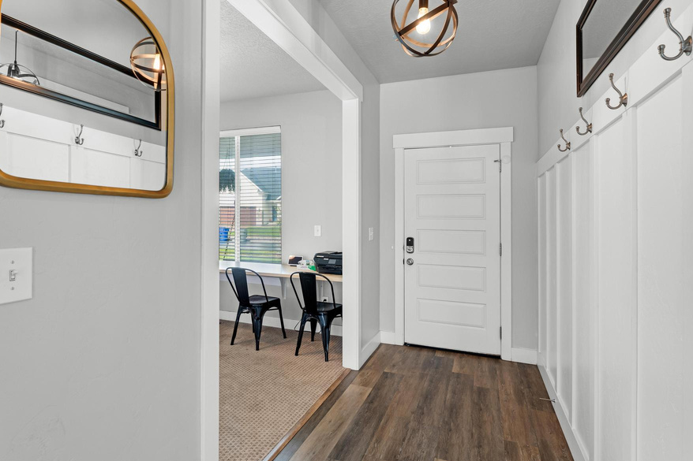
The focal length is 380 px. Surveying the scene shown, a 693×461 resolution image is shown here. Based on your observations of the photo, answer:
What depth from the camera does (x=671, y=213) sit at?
97 centimetres

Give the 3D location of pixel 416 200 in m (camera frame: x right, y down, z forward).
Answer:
(0.66, -0.28, 3.56)

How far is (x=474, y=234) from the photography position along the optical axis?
3384 mm

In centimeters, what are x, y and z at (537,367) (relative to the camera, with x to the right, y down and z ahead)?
(158, 114, 309)

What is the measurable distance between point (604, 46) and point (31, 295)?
2.06 metres

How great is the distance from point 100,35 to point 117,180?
0.39m

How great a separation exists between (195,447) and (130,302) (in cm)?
63

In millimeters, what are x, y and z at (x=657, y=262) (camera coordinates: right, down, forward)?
(874, 92, 1052)

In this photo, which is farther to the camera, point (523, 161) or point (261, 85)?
point (261, 85)

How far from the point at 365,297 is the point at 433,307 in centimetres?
71

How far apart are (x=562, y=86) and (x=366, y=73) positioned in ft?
5.29

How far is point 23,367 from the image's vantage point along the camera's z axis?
2.81ft

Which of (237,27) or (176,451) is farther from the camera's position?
(237,27)

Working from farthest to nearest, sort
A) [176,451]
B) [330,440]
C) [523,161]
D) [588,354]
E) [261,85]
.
[261,85]
[523,161]
[330,440]
[588,354]
[176,451]

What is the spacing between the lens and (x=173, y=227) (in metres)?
1.27

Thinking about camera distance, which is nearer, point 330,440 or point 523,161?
point 330,440

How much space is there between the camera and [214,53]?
143cm

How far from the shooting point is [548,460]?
1870mm

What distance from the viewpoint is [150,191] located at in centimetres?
116

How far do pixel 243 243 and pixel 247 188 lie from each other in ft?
2.14

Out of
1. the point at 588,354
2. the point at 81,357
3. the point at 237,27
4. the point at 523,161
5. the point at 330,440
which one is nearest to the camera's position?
the point at 81,357

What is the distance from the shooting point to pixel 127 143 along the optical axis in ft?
3.63

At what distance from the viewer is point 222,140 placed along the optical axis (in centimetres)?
453
